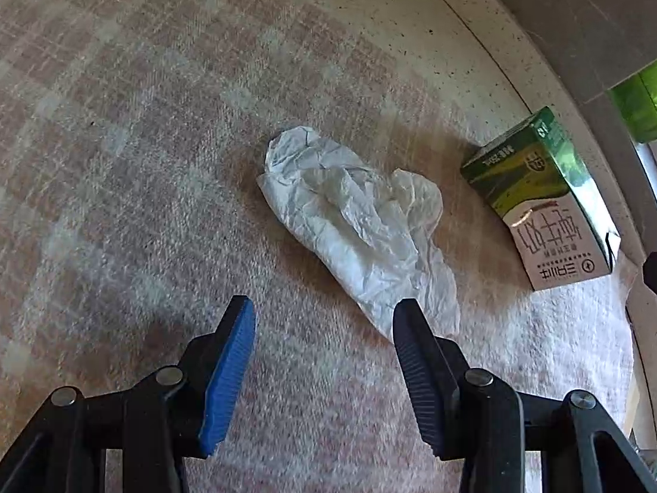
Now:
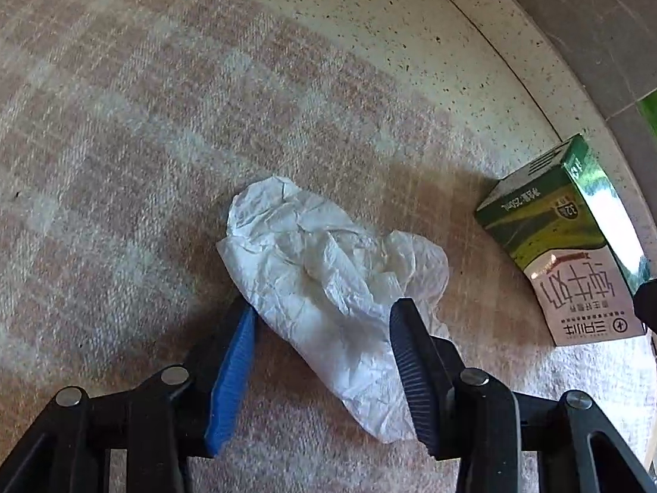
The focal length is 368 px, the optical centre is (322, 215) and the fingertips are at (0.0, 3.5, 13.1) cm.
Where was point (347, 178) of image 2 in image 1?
[360, 131]
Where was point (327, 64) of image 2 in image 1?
[343, 44]
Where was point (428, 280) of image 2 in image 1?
[426, 209]
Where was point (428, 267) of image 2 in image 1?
[425, 198]
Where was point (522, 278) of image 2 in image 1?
[502, 227]
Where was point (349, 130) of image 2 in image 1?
[360, 96]
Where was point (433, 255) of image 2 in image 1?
[429, 189]
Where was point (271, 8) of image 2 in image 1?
out of view
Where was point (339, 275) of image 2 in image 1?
[353, 202]
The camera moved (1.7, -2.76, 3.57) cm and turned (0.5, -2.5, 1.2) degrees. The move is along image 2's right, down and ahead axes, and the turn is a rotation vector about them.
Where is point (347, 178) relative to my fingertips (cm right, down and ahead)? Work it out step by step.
Same point in image 1: (360, 131)
Lens distortion: small
With the camera's turn undone = (360, 131) rotated by (-0.5, 2.5, -1.2) degrees = (374, 133)
Disparity in y = 133 − 178 = -45 px
Pixels from centre = 133 − 215 = -82 px
Depth = (focal length × move down − pixels from centre × move ahead) / disparity = (368 × (-2.76) − (-82) × 3.57) / (-45) = (-1015.68 − (-292.74)) / (-45) = -722.94 / (-45) = 16.1 cm
Right of the camera = (x − centre x) × depth / focal length = (347 − 322) × 16.1 / 368 = 1.1 cm
Down from the camera = (y − centre y) × depth / focal length = (178 − 215) × 16.1 / 368 = -1.6 cm
From the fingertips = (right, down, depth) − fingertips = (1.1, -1.6, 16.1) − (0.0, 3.5, 13.1) = (1.1, -5.1, 3.0) cm
Is that point where the fingertips would close? no
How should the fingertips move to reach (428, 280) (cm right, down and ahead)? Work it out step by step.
Same point in image 1: (426, 209)
Lens distortion: small
With the camera's turn undone = (426, 209) rotated by (-0.5, 2.5, -1.2) degrees = (443, 210)
Disparity in y = 210 − 280 = -70 px
Pixels from centre = 210 − 215 = -5 px
Depth = (focal length × move down − pixels from centre × move ahead) / disparity = (368 × (-2.76) − (-5) × 3.57) / (-70) = (-1015.68 − (-17.85)) / (-70) = -997.83 / (-70) = 14.3 cm
Right of the camera ≈ 4.3 cm
Down from the camera ≈ 2.6 cm
From the fingertips = (right, down, depth) − fingertips = (4.3, 2.6, 14.3) − (0.0, 3.5, 13.1) = (4.3, -0.9, 1.2) cm
Is that point where the fingertips would close? maybe
